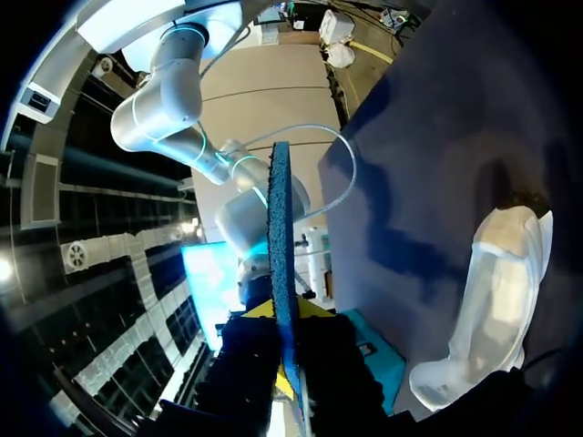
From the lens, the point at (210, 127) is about 191.2 cm away.
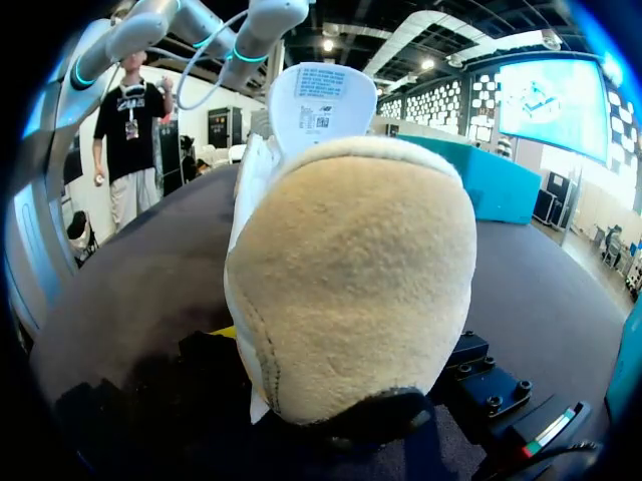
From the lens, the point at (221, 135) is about 376.1 cm away.
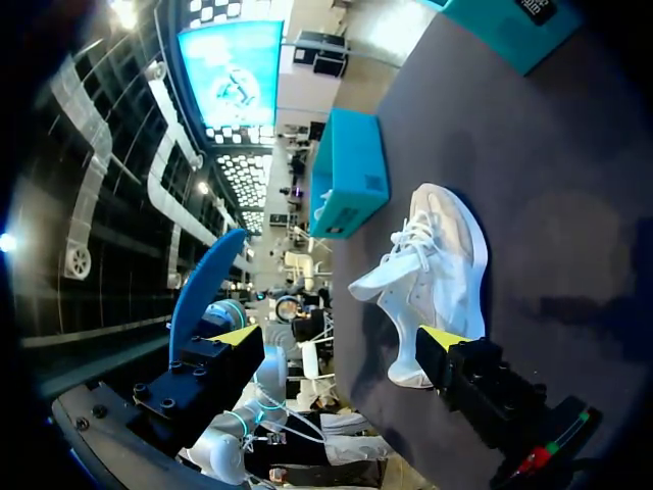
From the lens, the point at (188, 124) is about 418.7 cm away.
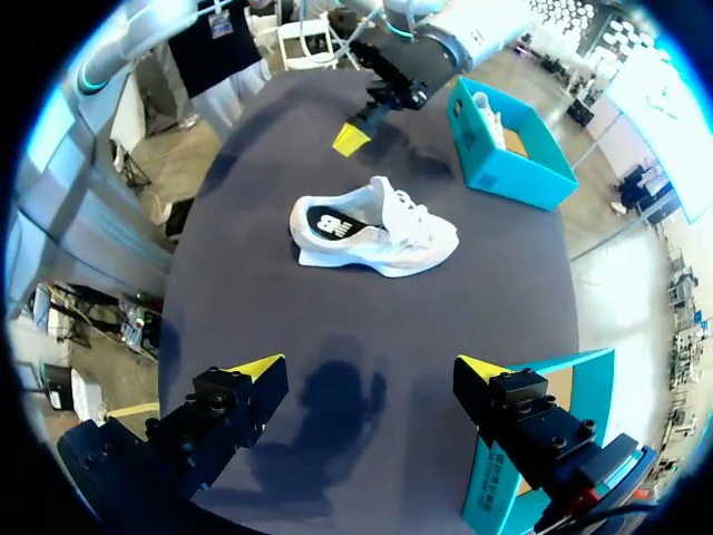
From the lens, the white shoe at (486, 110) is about 48.1 cm away.
